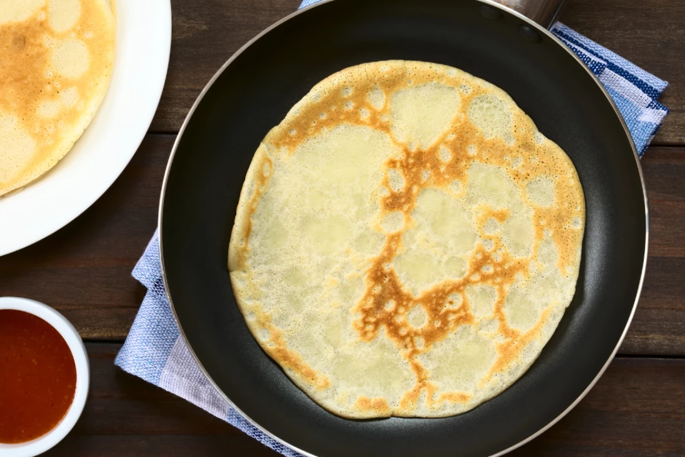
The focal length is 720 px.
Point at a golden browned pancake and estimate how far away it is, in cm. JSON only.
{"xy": [405, 241], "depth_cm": 38.5}
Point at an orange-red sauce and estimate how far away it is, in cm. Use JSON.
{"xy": [9, 376], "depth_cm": 38.9}
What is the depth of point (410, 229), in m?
0.385
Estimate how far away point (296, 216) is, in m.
0.385
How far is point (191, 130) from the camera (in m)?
0.369
